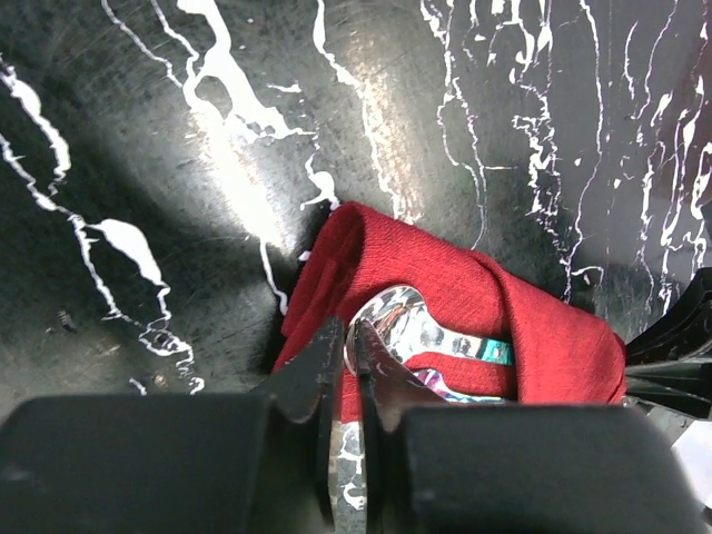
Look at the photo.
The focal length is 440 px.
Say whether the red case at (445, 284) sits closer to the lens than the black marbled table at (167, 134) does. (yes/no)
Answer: No.
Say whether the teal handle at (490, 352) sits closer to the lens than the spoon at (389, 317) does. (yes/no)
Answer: No.
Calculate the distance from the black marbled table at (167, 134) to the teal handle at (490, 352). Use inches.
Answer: 6.6
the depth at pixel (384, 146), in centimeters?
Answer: 17.2
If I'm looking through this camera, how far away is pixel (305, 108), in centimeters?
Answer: 15.0
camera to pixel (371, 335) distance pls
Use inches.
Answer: 4.8
